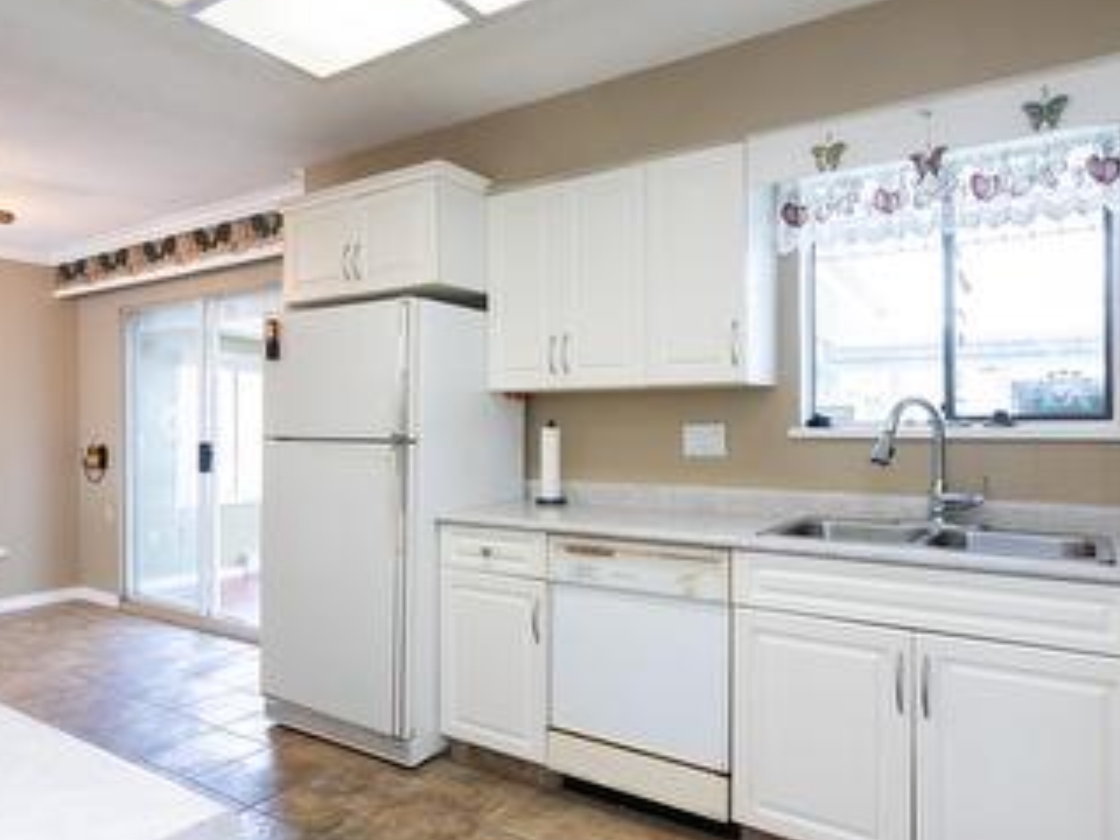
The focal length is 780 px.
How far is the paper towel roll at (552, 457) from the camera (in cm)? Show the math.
Endpoints: (550, 420), (550, 505)
Real span ≈ 33.8 cm
Span in pixels = 505 - 420 = 85 px
Depth = focal length · real span / span in pixels = 780 · 33.8 / 85 = 310.2 cm
